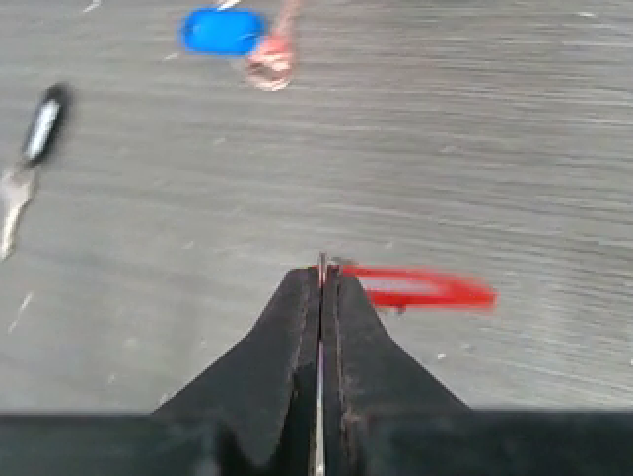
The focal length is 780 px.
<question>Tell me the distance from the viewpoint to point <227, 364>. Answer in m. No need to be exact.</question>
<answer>The distance between the lens and point <227, 364> is 0.10 meters.</answer>
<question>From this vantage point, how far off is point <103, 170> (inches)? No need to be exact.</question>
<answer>Point <103, 170> is at a depth of 16 inches.</answer>
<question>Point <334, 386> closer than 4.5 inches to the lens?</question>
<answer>yep</answer>
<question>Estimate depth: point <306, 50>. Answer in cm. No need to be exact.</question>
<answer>In this image, the depth of point <306, 50> is roughly 35 centimeters.</answer>
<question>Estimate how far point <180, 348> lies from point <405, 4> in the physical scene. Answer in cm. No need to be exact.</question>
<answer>Point <405, 4> and point <180, 348> are 20 centimeters apart.</answer>
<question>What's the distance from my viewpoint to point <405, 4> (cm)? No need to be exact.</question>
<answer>The z-distance from the camera to point <405, 4> is 33 centimeters.</answer>
